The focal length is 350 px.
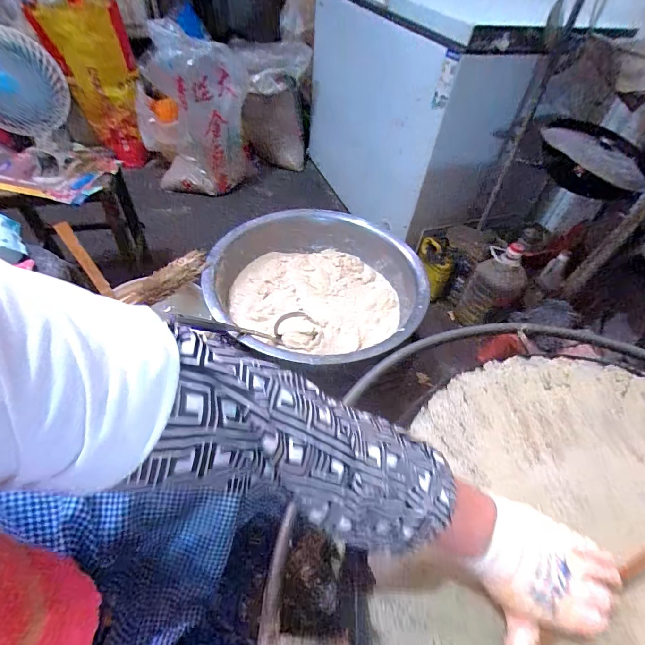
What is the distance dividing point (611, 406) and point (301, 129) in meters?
2.01

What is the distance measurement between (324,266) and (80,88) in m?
1.91

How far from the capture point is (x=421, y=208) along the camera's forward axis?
4.388 ft

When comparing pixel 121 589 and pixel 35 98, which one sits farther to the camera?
pixel 35 98

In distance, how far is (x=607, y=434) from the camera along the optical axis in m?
0.46

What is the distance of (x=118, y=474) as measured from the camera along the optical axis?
0.601 feet

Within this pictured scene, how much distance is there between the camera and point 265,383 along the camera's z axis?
23.6cm

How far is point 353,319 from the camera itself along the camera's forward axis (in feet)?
2.90

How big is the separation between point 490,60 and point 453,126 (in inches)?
7.79

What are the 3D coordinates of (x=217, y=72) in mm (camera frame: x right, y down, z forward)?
(-471, -1128, 1590)

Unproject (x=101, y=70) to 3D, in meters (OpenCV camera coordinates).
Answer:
(-1.139, -1.299, 1.817)

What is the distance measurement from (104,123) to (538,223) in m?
2.18

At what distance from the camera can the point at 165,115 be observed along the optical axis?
70.32 inches

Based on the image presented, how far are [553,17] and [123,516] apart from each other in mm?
1314

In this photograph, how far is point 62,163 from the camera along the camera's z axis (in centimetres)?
101.3

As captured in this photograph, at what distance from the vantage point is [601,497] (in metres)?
0.41

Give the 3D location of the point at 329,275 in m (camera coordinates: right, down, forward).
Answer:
(0.021, -0.134, 0.996)

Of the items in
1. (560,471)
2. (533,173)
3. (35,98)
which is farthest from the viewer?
(533,173)

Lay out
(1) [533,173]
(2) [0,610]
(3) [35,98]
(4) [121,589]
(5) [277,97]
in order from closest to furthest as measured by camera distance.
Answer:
(2) [0,610] < (4) [121,589] < (3) [35,98] < (1) [533,173] < (5) [277,97]

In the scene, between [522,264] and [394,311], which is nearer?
[394,311]

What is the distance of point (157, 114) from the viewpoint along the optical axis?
181.9 centimetres

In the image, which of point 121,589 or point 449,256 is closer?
point 121,589

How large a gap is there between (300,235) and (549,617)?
0.99 metres
